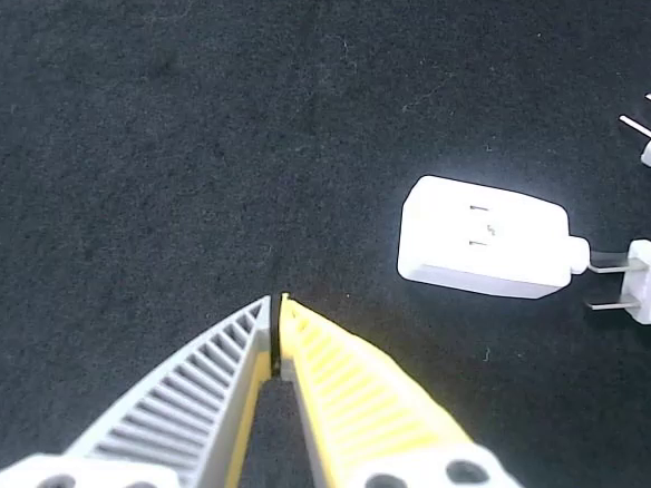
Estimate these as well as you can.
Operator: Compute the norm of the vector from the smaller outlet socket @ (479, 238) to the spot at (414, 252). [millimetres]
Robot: 20
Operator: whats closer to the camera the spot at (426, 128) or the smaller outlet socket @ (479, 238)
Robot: smaller outlet socket @ (479, 238)
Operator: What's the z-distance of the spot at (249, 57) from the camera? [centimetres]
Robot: 20.1
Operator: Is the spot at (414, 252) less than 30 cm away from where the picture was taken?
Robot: yes
